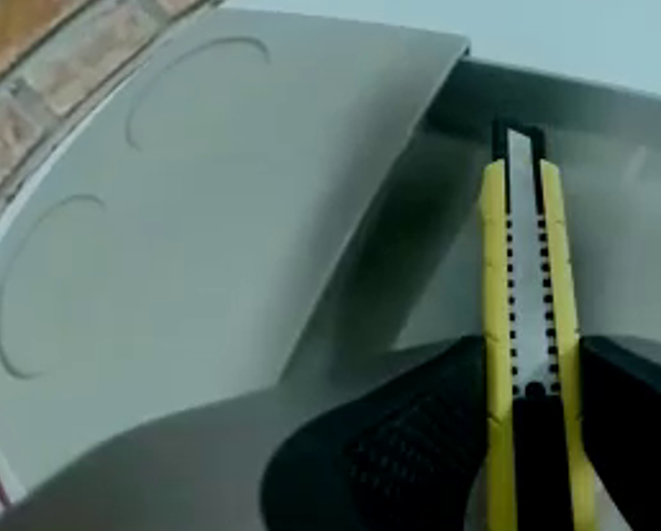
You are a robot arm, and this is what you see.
From the lens, the point at (293, 280) is about 12 centimetres away.
From the point at (429, 237) to the point at (505, 70) it is 8 centimetres.
From where the picture was taken, the point at (431, 34) is about 15 centimetres away.
